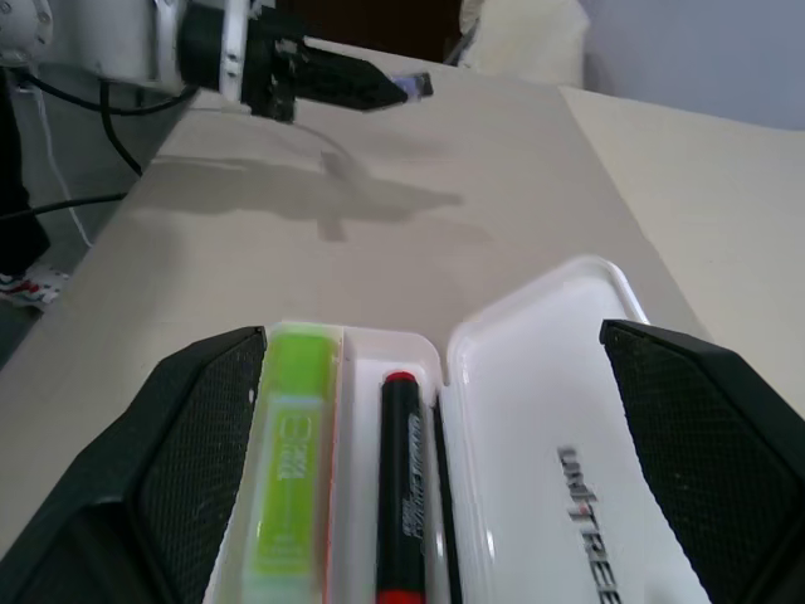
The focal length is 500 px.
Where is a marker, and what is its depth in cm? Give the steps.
Location: (400, 483)
Edges: (379, 488), (424, 488)
Apparent span = 424 − 379 = 45 px
Real span ≈ 1.8 cm
Distance from the camera = focal length × real span ÷ apparent span = 500 × 1.8 ÷ 45 = 20.0 cm
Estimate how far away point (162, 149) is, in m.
0.353
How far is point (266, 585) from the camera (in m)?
0.167
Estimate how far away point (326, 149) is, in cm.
38.8
